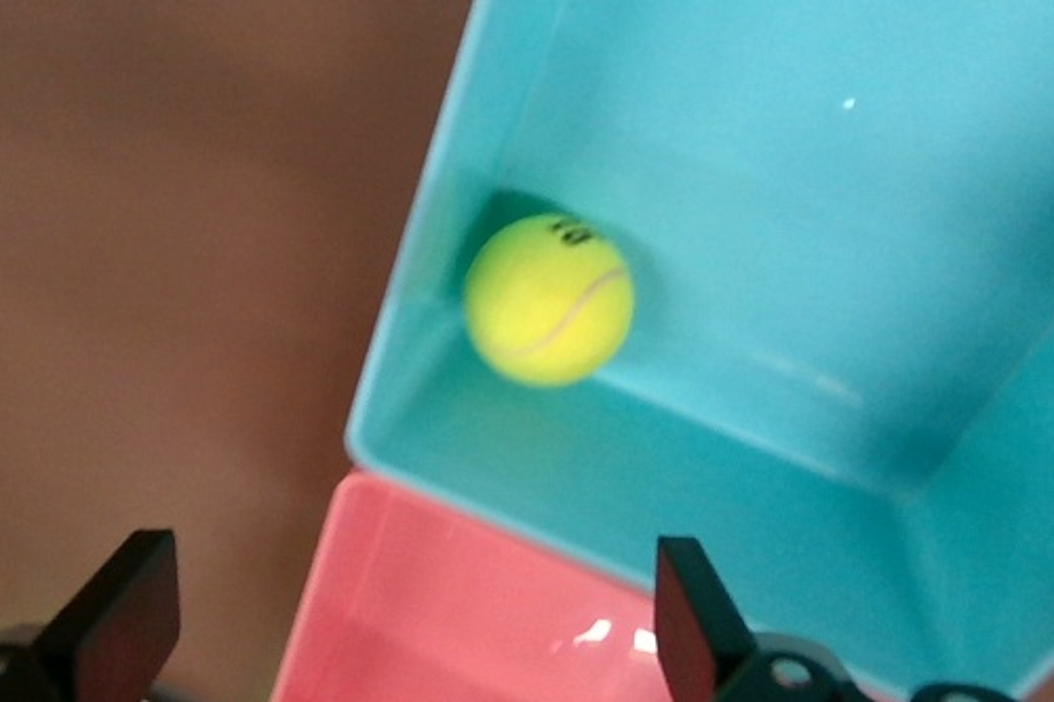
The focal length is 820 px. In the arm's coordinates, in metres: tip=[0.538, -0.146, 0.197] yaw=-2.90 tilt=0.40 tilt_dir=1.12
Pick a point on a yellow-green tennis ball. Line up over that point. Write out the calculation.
Yellow-green tennis ball: pixel (549, 296)
Going straight down, the gripper lands at: (549, 259)
Error right in the image ≈ 0.002 m
Error up in the image ≈ -0.013 m
Image right, in the arm's axes = (cos(yaw), sin(yaw)) = (cos(-2.90), sin(-2.90)) = (-0.971, -0.239)
Image up, in the arm's axes = (-sin(yaw), cos(yaw)) = (0.239, -0.971)
Move = error right · image right + error up · image up = 0.002 · (-0.971, -0.239) + (-0.013) · (0.239, -0.971) = (-0.005, 0.012) m
New position = tip + move = (0.538, -0.146) + (-0.005, 0.012) = (0.533, -0.134) m
Length of the move = √((-0.005)² + 0.012²) = 0.013 m
Lined up before the move (within 0.02 m)? 0.013 < 0.02, so yes
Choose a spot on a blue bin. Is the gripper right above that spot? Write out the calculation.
Blue bin: pixel (806, 30)
Going straight down, the gripper lands at: (549, 259)
Error right in the image ≈ 0.082 m
Error up in the image ≈ 0.075 m
Image right, in the arm's axes = (cos(yaw), sin(yaw)) = (cos(-2.90), sin(-2.90)) = (-0.971, -0.239)
Image up, in the arm's axes = (-sin(yaw), cos(yaw)) = (0.239, -0.971)
Move = error right · image right + error up · image up = 0.082 · (-0.971, -0.239) + 0.075 · (0.239, -0.971) = (-0.062, -0.092) m
New position = tip + move = (0.538, -0.146) + (-0.062, -0.092) = (0.476, -0.238) m
Length of the move = √((-0.062)² + (-0.092)²) = 0.111 m
Lined up (within 0.02 m)? 0.111 ≥ 0.02, so no
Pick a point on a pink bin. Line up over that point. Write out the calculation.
Pink bin: pixel (452, 641)
Going straight down, the gripper lands at: (549, 259)
Error right in the image ≈ -0.060 m
Error up in the image ≈ -0.276 m
Image right, in the arm's axes = (cos(yaw), sin(yaw)) = (cos(-2.90), sin(-2.90)) = (-0.971, -0.239)
Image up, in the arm's axes = (-sin(yaw), cos(yaw)) = (0.239, -0.971)
Move = error right · image right + error up · image up = -0.060 · (-0.971, -0.239) + (-0.276) · (0.239, -0.971) = (-0.008, 0.282) m
New position = tip + move = (0.538, -0.146) + (-0.008, 0.282) = (0.530, 0.136) m
Length of the move = √((-0.008)² + 0.282²) = 0.282 m
Lined up before the move (within 0.02 m)? 0.282 ≥ 0.02, so no
